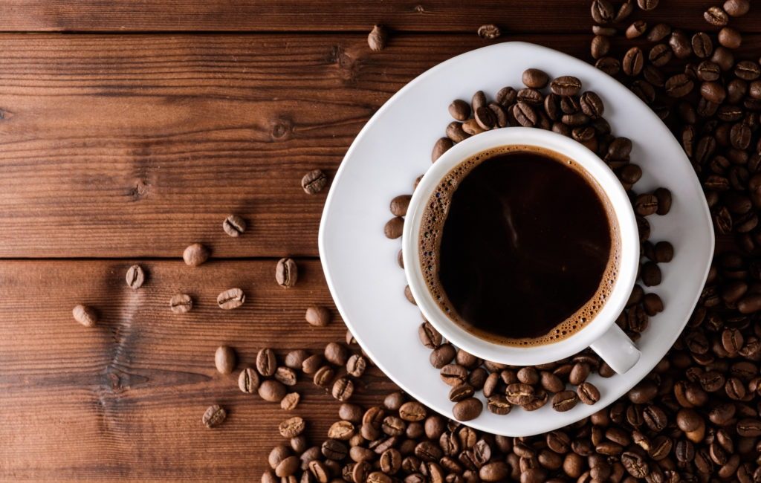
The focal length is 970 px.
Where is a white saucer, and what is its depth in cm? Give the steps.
Pixel: (410, 157)
Opposite edges: (319, 239), (705, 206)
Apparent size = √((705 − 319)² + (239 − 206)²) = 387 px
Physical size ≈ 15.1 cm
Distance from the camera = focal length × physical size / apparent size = 970 × 15.1 / 387 = 37.8 cm
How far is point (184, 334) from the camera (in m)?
0.42
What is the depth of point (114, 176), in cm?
41.8
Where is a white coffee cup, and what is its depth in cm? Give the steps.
Pixel: (621, 287)
Opposite edges: (443, 154), (628, 368)
Apparent size = √((628 − 443)² + (368 − 154)²) = 283 px
Physical size ≈ 10.3 cm
Distance from the camera = focal length × physical size / apparent size = 970 × 10.3 / 283 = 35.3 cm
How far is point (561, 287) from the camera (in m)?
0.37
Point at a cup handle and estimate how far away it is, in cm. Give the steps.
Pixel: (616, 350)
Opposite edges: (602, 334), (633, 365)
Apparent size = √((633 − 602)² + (365 − 334)²) = 44 px
Physical size ≈ 1.6 cm
Distance from the camera = focal length × physical size / apparent size = 970 × 1.6 / 44 = 35.3 cm
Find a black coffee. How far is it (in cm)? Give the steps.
Pixel: (519, 247)
Opposite edges: (458, 166), (580, 327)
Apparent size = √((580 − 458)² + (327 − 166)²) = 202 px
Physical size ≈ 7.6 cm
Distance from the camera = focal length × physical size / apparent size = 970 × 7.6 / 202 = 36.5 cm
